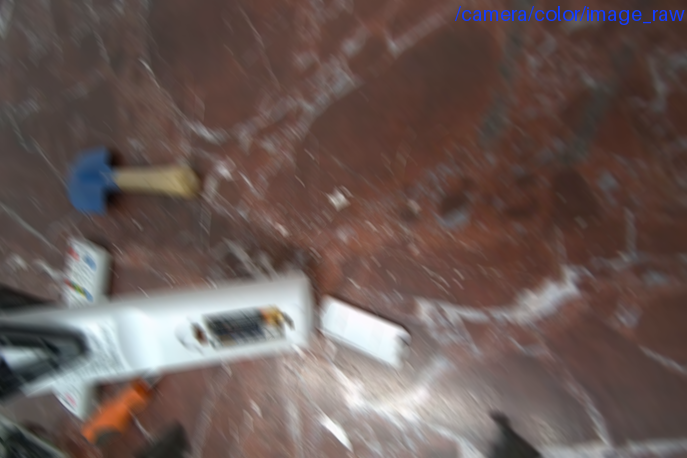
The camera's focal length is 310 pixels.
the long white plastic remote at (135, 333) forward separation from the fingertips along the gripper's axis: 0.085 meters.
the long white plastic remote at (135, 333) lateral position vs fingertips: Left by 0.115 meters.
